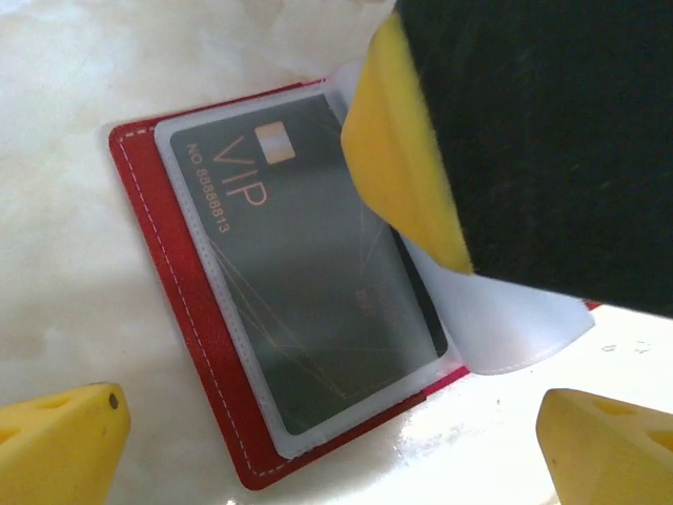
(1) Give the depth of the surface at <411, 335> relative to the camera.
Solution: approx. 122mm
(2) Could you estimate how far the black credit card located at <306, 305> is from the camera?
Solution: approx. 114mm
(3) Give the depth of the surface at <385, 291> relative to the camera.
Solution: approx. 121mm
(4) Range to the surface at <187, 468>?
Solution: approx. 112mm
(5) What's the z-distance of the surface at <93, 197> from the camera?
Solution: approx. 112mm
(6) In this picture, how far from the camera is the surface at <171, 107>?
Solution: approx. 119mm
